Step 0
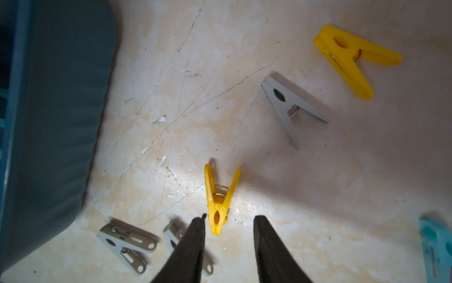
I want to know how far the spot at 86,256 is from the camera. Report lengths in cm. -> approximately 16.9 centimeters
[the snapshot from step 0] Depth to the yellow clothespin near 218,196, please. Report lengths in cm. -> approximately 13.6 centimeters
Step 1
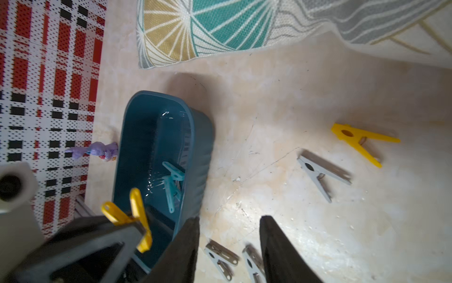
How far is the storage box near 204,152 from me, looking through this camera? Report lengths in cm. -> approximately 22.8 centimeters
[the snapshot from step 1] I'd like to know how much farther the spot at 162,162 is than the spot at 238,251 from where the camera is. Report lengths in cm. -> approximately 7.6 centimeters
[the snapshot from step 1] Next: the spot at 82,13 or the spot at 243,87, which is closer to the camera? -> the spot at 243,87
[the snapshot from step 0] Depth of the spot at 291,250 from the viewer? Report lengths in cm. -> approximately 13.9 centimeters
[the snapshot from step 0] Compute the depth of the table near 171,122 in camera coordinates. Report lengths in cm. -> approximately 14.1 centimeters
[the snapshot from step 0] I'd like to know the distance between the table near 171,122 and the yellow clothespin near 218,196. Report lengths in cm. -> approximately 7.3 centimeters
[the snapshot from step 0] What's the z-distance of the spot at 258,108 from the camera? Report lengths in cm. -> approximately 13.0 centimeters
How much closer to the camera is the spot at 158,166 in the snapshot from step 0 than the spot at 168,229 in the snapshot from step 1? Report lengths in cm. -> 15.2 centimeters
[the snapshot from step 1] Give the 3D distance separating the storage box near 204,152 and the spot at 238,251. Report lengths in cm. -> approximately 14.8 centimeters
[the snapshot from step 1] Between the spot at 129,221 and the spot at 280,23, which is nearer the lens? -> the spot at 280,23
